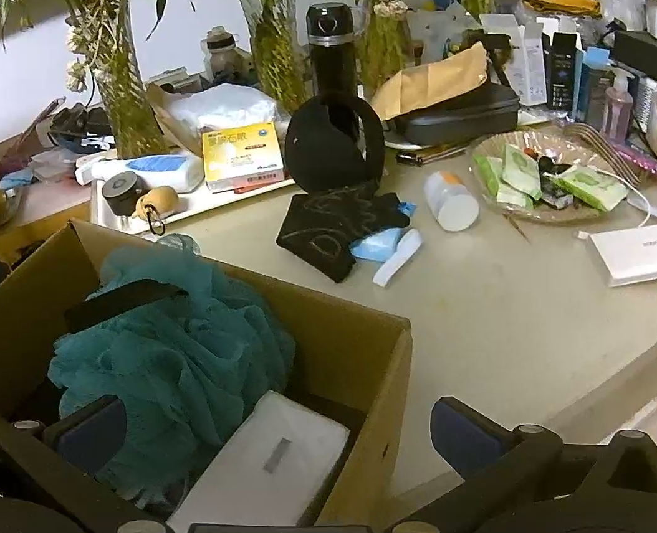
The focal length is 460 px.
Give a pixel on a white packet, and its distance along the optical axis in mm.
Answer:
(268,469), 195 mm

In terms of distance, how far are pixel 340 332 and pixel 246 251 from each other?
33.8 centimetres

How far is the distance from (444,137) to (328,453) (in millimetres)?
581

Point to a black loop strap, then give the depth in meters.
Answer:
(125,297), 0.209 meters

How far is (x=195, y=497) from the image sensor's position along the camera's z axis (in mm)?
184

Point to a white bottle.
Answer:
(452, 204)

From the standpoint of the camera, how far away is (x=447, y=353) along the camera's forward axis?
42.5 centimetres

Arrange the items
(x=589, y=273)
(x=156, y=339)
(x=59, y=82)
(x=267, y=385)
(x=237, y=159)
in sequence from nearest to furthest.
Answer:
(x=156, y=339) < (x=267, y=385) < (x=589, y=273) < (x=237, y=159) < (x=59, y=82)

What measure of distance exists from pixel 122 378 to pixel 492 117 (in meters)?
0.662

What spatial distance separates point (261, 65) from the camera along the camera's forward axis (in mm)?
721

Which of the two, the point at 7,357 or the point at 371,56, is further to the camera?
the point at 371,56

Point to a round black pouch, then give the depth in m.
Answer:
(334, 148), 0.564 m

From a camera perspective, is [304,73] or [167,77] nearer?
[304,73]

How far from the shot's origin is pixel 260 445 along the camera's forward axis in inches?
8.02

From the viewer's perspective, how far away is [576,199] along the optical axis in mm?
582

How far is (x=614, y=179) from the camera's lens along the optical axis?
0.574 meters

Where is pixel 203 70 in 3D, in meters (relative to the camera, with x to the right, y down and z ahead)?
(-0.330, -0.542, 1.166)

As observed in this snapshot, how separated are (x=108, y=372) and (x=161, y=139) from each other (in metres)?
0.605

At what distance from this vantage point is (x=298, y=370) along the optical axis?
0.273 metres

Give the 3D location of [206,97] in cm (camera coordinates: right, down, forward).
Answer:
(-20.0, -28.7, 73.1)

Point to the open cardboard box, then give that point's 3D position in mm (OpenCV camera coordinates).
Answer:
(350, 347), at (12, 43, 245)

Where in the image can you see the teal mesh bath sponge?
(175, 360)

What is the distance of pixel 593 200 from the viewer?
0.543 meters
